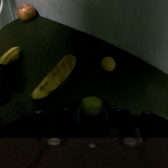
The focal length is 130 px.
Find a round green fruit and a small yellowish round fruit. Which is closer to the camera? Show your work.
Round green fruit: pixel (92, 106), depth: about 13.9 cm
Small yellowish round fruit: pixel (108, 64), depth: about 21.9 cm
Compare the depths: 13.9 < 21.9
Answer: round green fruit
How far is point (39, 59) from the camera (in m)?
0.259
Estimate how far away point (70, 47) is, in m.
0.282
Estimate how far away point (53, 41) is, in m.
0.298
